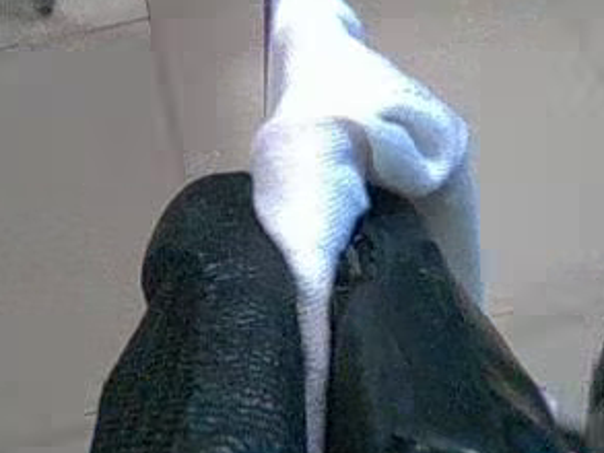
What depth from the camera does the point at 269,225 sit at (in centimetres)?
7.5

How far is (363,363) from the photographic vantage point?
6.3cm

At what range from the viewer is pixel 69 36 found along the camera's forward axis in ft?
3.672

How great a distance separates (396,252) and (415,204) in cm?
1.0

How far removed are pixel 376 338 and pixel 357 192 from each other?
1.6cm

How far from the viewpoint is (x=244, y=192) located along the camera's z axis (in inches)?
3.19

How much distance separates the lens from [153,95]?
42.25 inches

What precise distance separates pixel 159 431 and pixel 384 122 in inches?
1.40

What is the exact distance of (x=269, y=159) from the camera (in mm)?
78

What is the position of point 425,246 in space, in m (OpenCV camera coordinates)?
(0.011, 0.002, 0.076)

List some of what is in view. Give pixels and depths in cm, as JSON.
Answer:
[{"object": "cloth", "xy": [351, 120], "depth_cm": 7.8}]

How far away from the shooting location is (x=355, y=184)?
77 millimetres

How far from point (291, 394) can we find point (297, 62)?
39 mm

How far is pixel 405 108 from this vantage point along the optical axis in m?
0.080

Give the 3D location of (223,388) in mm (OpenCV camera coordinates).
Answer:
(-6, 12, 61)
